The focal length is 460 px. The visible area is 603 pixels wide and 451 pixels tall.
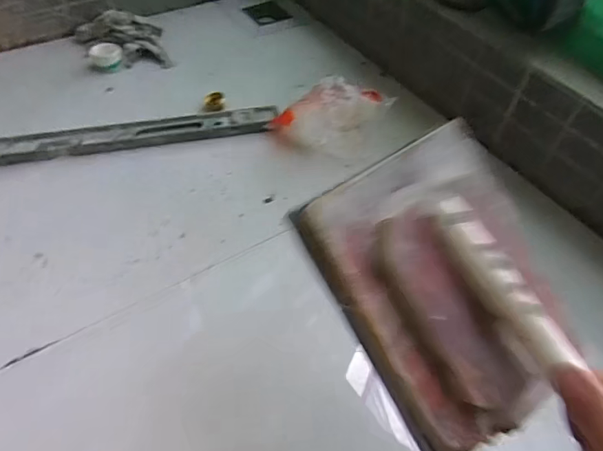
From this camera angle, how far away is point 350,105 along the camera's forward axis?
33.27 inches

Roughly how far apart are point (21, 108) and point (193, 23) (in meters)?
0.433

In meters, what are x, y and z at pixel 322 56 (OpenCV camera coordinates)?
(0.049, -0.396, 1.070)

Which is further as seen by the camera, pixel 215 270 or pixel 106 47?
pixel 106 47

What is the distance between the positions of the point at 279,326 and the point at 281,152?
0.344 metres

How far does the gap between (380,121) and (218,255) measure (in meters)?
0.398

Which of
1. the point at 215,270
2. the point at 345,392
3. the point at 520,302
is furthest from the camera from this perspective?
the point at 215,270

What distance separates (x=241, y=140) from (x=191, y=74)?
0.256 m

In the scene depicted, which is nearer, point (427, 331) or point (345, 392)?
point (427, 331)

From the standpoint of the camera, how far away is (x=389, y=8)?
3.144 ft

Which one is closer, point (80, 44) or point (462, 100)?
point (462, 100)

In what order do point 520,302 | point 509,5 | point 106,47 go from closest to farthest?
point 520,302, point 509,5, point 106,47

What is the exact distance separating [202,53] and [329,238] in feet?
2.843

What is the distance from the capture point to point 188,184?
2.600ft

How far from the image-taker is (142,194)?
77.4cm

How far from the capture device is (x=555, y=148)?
766 mm

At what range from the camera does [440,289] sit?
1.030 ft

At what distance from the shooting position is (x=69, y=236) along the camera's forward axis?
28.08 inches

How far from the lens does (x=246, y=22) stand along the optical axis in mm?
1130

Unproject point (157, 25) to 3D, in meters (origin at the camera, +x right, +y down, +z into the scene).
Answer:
(-0.335, -0.467, 1.067)

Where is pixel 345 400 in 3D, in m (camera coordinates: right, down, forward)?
(0.055, 0.219, 0.573)

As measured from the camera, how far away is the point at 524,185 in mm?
836

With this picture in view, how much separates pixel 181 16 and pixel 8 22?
0.368 metres
